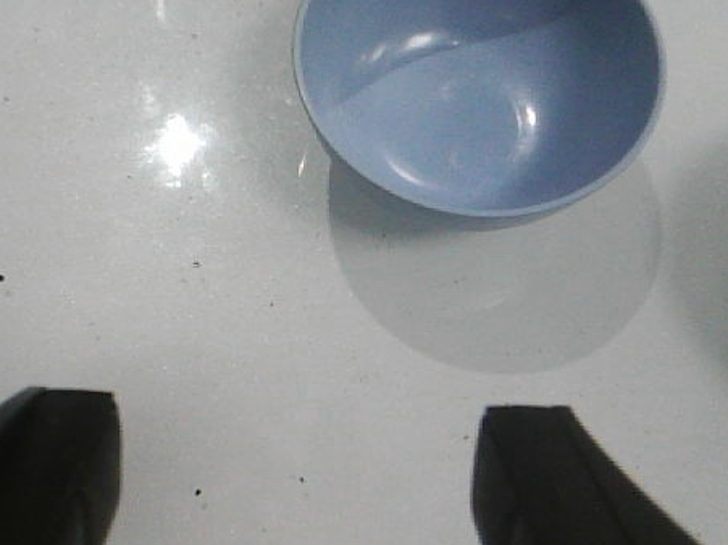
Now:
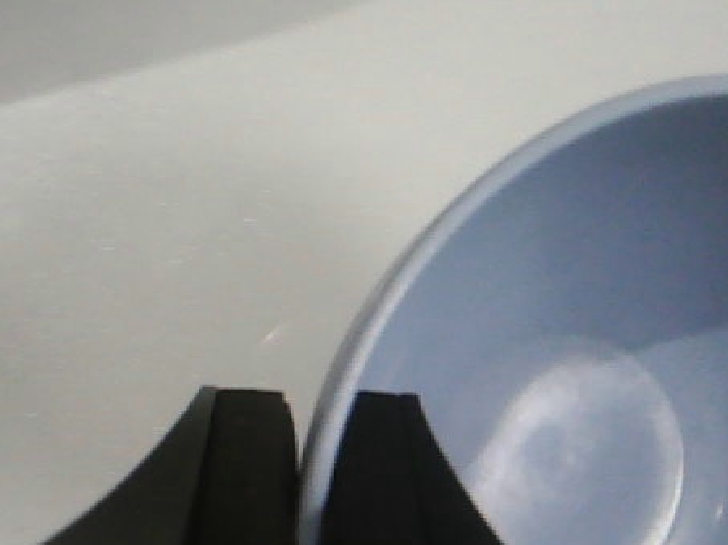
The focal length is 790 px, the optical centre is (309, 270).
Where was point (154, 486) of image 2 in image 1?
on the gripper
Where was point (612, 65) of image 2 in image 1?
out of view
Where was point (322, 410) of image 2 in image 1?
on the gripper
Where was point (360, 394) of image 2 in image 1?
on the gripper
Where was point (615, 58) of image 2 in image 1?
out of view
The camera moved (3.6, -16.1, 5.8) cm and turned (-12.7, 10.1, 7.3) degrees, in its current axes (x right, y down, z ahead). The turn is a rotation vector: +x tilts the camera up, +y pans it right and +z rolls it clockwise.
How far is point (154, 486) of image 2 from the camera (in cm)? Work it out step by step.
Same point in image 1: it moves with the camera, so can't triangulate
Estimated depth: about 8.8 cm
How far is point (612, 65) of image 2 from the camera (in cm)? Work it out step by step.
Same point in image 1: out of view, so can't triangulate
Estimated depth: about 29.8 cm
